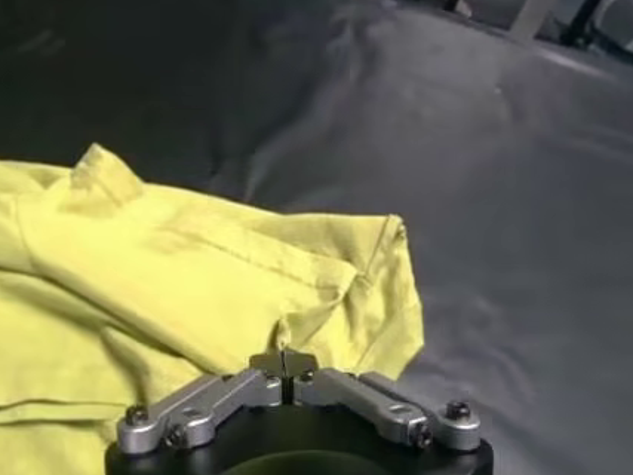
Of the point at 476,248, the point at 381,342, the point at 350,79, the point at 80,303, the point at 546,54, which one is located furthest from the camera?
the point at 546,54

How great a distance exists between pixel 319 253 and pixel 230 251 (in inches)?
1.95

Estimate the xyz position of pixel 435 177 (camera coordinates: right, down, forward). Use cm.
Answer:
(8.2, -4.2, 35.7)

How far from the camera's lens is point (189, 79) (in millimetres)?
378

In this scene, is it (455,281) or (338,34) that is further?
(338,34)

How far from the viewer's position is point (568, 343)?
289mm

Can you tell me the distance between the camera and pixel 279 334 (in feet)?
0.826

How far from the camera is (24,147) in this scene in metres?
0.301

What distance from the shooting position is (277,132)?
357mm

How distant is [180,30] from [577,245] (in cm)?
35.5

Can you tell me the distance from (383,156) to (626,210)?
0.177 meters

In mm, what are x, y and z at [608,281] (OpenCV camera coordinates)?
(181, 27, 326)

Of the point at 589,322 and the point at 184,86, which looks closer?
the point at 589,322

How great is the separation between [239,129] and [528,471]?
26.8 cm

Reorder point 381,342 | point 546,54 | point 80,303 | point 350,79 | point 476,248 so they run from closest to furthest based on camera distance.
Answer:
point 80,303 → point 381,342 → point 476,248 → point 350,79 → point 546,54

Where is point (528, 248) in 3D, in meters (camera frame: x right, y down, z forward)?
(0.135, 0.007, 0.331)

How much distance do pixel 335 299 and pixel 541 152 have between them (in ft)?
0.757

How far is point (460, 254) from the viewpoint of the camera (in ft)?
1.035

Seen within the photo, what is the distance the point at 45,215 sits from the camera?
9.26 inches

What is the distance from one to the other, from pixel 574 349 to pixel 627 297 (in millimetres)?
62

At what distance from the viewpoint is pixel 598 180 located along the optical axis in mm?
390

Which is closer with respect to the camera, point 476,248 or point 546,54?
point 476,248

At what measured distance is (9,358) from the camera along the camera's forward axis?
0.668 feet
